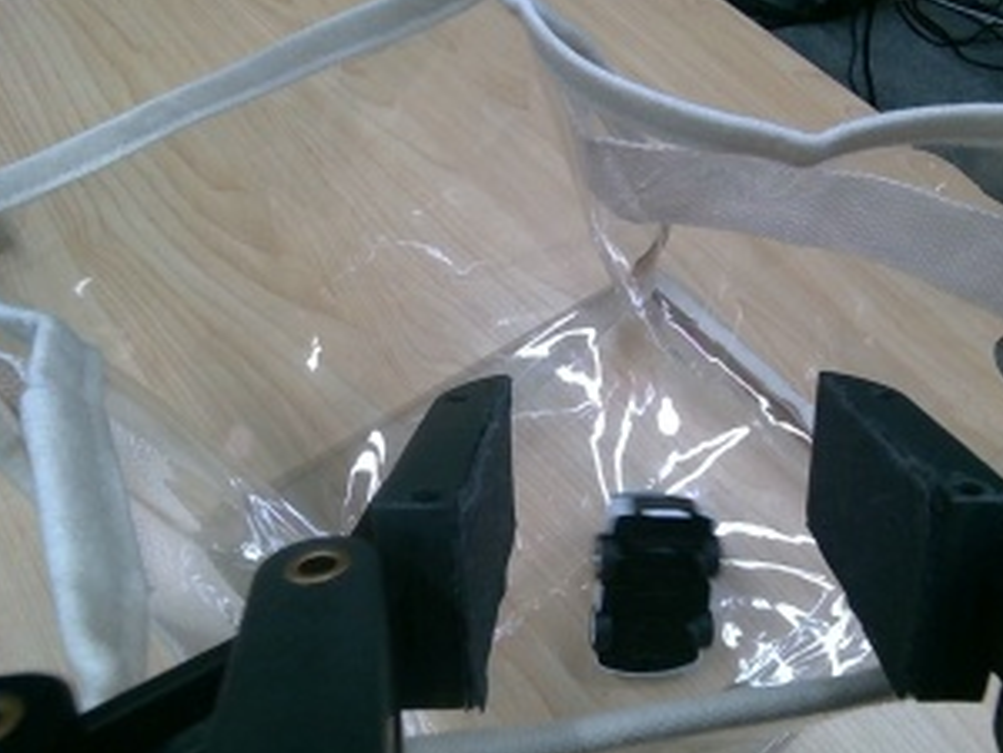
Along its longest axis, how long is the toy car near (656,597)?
It comes to about 6.1 cm.
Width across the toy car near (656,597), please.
About 3.7 cm.
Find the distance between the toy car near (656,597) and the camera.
24.1 cm or so.
